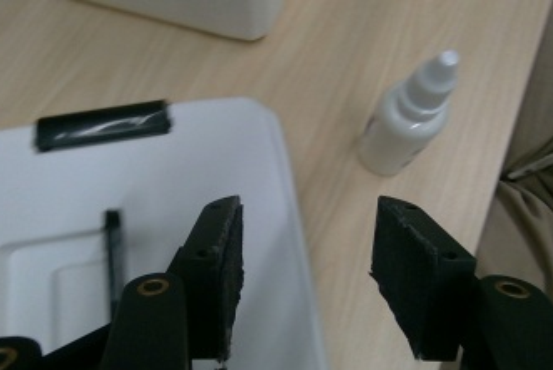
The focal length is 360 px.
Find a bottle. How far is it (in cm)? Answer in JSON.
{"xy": [410, 123], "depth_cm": 15.5}
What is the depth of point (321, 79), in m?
0.22
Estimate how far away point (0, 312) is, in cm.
16.3
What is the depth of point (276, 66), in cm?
22.4
